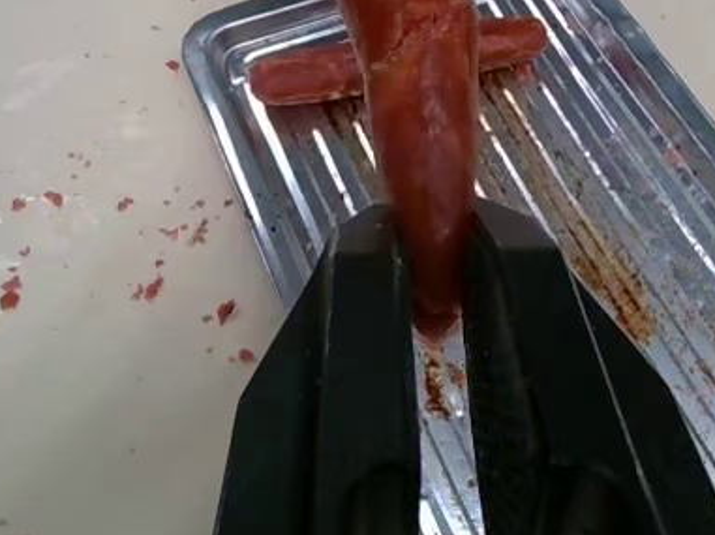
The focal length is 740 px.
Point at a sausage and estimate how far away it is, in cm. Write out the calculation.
Location: (406, 2)
Edge pixels: (365, 76), (477, 44)
Apparent size = sqrt((477 - 365)**2 + (76 - 44)**2) = 116 px
Physical size ~ 1.6 cm
Distance = focal length * physical size / apparent size = 740 * 1.6 / 116 = 10.2 cm
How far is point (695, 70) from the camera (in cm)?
23.9
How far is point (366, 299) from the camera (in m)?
0.072
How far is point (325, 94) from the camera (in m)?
0.213
